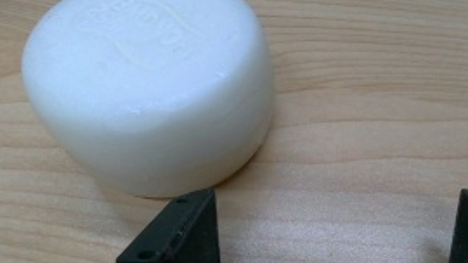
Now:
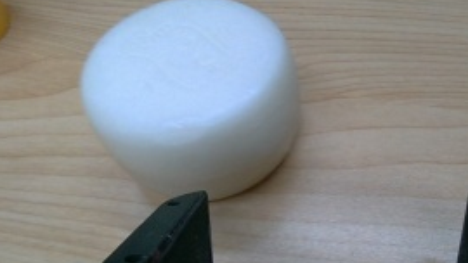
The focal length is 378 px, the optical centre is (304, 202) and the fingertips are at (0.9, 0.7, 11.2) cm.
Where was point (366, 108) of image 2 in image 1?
[345, 99]
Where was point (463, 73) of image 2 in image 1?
[444, 66]
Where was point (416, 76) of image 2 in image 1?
[397, 68]
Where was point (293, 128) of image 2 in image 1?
[267, 119]
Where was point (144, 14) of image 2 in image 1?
out of view
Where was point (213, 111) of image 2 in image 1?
[177, 95]
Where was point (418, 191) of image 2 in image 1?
[400, 187]
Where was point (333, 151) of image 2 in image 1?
[310, 144]
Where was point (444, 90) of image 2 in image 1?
[425, 83]
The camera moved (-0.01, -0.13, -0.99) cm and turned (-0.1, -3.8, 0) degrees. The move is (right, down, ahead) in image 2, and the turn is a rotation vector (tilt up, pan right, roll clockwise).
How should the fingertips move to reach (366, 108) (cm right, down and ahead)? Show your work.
In image 1: (345, 99)
Lens distortion: small
Without the rotation = (345, 99) rotated by (0.1, 3.8, 0) degrees = (371, 97)
Disparity in y = 97 - 108 = -11 px
Pixels from centre = 97 - 202 = -105 px
Depth = (focal length × move down - pixels from centre × move ahead) / disparity = (378 × (-0.13) - (-105) × (-0.99)) / (-11) = (-49.14 - 103.95) / (-11) = -153.09 / (-11) = 13.9 cm
Right of the camera = (x - centre x) × depth / focal length = (366 - 304) × 13.9 / 378 = 2.3 cm
Down from the camera = (y - centre y) × depth / focal length = (108 - 202) × 13.9 / 378 = -3.5 cm
Offset = (right, down, depth) - fingertips = (2.3, -3.5, 13.9) - (0.9, 0.7, 11.2) = (1.4, -4.2, 2.7) cm
Is that point where the fingertips would close? no
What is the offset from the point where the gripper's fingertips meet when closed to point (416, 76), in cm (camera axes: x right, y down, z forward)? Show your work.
In image 1: (397, 68)
Lens distortion: small, but the parallax is too slight for a reliable depth
Depth ≈ 15.1 cm
Right of the camera = (x - centre x) × depth / focal length = (416 - 304) × 15.1 / 378 = 4.5 cm
Down from the camera = (y - centre y) × depth / focal length = (76 - 202) × 15.1 / 378 = -5.0 cm
Offset = (right, down, depth) - fingertips = (4.5, -5.0, 15.1) - (0.9, 0.7, 11.2) = (3.6, -5.7, 3.9) cm
Is that point where the fingertips would close? no
